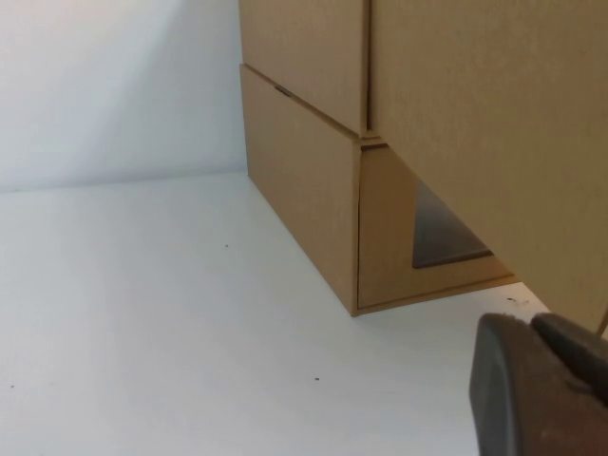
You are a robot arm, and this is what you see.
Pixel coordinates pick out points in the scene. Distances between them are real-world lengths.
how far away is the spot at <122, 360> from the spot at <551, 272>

approx 11.7 inches

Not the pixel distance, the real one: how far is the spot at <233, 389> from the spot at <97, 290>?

approx 7.1 inches

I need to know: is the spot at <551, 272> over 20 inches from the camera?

No

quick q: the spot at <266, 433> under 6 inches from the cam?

No

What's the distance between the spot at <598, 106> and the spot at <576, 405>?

About 5.5 inches, straight-line.

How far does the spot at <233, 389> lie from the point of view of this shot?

The depth is 14.9 inches.

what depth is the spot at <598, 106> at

Maybe 7.5 inches.

